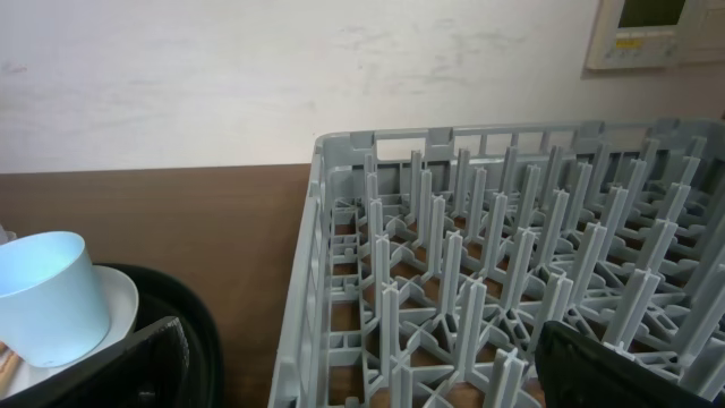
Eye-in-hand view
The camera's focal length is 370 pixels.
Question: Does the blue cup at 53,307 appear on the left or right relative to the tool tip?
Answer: left

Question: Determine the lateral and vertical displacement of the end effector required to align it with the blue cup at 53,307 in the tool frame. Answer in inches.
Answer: left 8.4 inches, down 3.9 inches

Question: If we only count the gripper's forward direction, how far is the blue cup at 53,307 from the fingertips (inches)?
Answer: 5.0 inches

